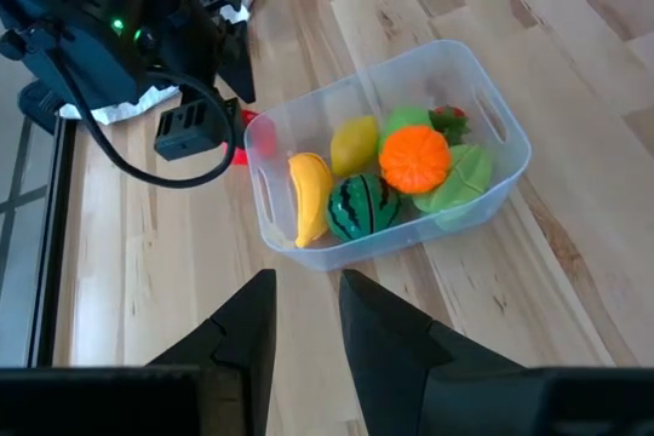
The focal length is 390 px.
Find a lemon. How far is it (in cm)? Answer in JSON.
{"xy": [355, 143], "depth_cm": 35.3}
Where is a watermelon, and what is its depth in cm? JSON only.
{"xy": [363, 206], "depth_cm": 31.7}
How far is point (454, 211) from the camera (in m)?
0.293
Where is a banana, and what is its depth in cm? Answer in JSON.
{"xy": [309, 194], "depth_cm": 34.5}
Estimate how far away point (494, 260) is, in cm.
31.2
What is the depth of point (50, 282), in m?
0.459
